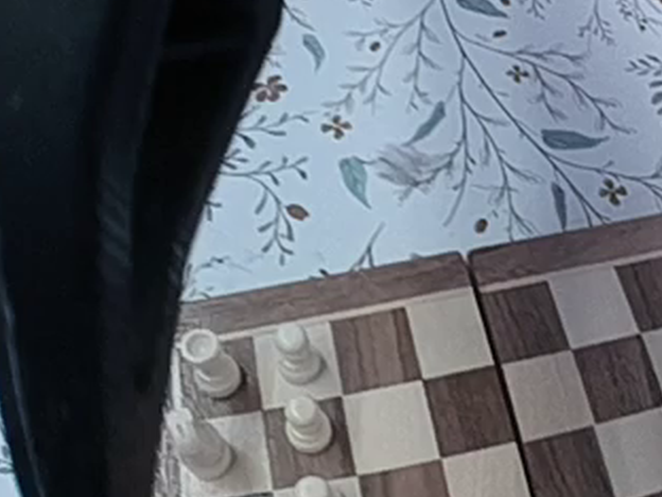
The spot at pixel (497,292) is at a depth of 27.6cm.
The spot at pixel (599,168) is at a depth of 33.6cm.
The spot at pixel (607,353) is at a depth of 25.9cm.
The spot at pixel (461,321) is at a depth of 27.1cm.
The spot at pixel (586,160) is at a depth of 33.9cm.
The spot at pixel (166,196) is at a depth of 7.7cm.
